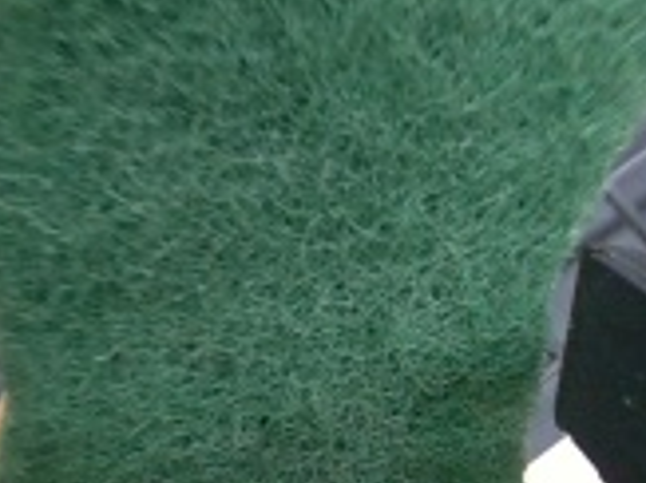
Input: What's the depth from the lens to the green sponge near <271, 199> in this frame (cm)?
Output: 8.2 cm.
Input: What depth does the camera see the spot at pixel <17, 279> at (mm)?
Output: 74 mm.
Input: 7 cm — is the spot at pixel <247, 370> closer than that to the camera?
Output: No.
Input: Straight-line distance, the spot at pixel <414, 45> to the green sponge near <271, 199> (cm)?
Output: 1.9 cm.
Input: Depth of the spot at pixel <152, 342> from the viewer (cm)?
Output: 8.2 cm.
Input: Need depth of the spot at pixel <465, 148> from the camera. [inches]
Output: 3.3 in.
